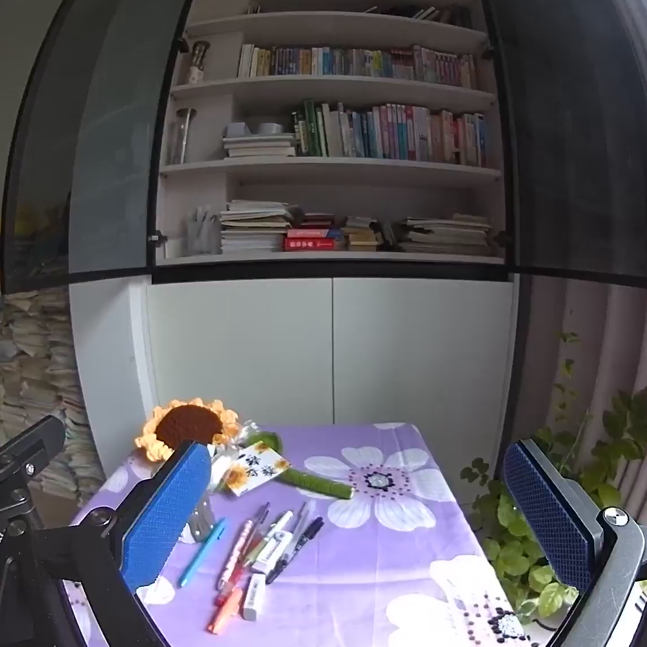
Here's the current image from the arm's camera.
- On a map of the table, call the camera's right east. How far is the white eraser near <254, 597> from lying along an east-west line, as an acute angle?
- 85°
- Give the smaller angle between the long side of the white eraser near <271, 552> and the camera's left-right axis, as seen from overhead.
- 66°
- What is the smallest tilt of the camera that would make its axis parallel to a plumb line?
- 80°
